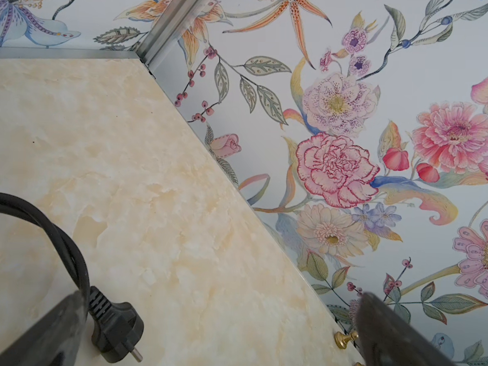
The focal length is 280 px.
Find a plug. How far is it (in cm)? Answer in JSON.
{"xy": [119, 323], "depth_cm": 22.1}
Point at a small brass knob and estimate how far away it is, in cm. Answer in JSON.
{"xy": [343, 339], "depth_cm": 49.0}
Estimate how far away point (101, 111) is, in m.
0.390
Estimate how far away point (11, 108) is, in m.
0.295
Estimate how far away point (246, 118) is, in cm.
57.9
